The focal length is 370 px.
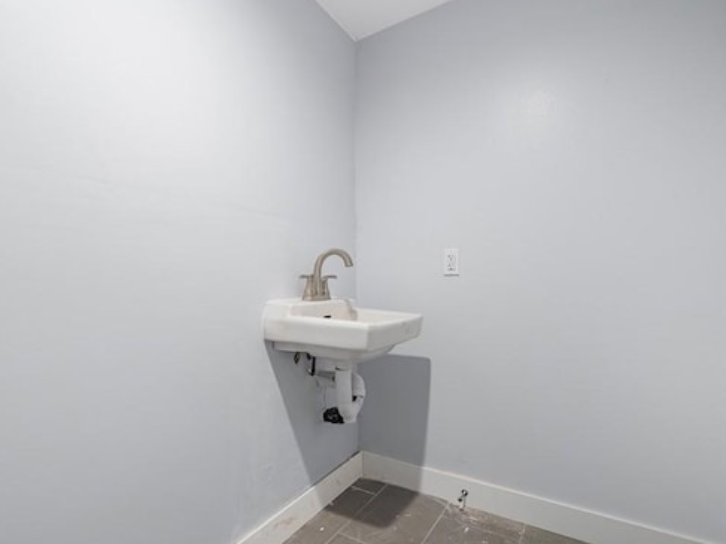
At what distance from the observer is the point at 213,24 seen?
118 centimetres

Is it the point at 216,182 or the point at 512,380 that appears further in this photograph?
the point at 512,380

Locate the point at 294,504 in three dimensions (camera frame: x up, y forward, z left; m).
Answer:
(-0.89, 1.39, 0.26)

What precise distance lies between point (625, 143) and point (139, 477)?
71.7 inches

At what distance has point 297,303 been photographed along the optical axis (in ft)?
4.48

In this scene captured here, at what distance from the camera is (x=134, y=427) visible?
0.94 m

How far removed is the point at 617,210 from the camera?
4.25 feet

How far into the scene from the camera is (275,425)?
4.44ft

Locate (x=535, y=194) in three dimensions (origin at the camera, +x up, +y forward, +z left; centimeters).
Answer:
(30, 143, -67)

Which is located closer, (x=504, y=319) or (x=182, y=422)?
(x=182, y=422)

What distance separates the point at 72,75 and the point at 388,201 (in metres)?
1.20

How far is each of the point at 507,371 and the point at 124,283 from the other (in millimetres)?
1359

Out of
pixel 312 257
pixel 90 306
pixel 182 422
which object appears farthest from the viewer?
pixel 312 257

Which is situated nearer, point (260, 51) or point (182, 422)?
point (182, 422)

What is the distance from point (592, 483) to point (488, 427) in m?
0.39

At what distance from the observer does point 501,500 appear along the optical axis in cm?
147

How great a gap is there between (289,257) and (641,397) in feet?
4.43

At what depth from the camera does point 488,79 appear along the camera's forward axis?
1535 millimetres

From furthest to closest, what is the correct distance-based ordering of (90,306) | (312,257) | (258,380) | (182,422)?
(312,257) > (258,380) > (182,422) > (90,306)

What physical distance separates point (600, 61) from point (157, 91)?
148cm

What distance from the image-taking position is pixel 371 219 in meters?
1.79

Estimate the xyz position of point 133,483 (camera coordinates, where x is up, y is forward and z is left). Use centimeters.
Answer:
(-55, 94, 59)

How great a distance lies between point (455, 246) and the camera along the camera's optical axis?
159 centimetres
